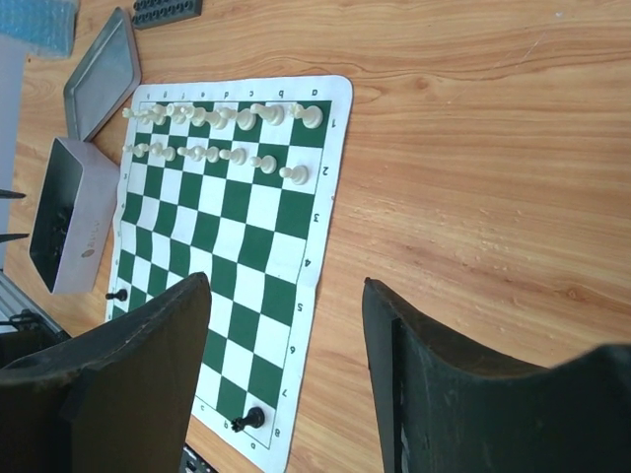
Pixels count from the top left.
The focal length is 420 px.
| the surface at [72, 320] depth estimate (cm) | 62 |
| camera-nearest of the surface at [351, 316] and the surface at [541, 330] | surface at [541, 330] |
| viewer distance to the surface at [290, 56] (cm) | 36 |
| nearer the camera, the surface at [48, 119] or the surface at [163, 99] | surface at [163, 99] |
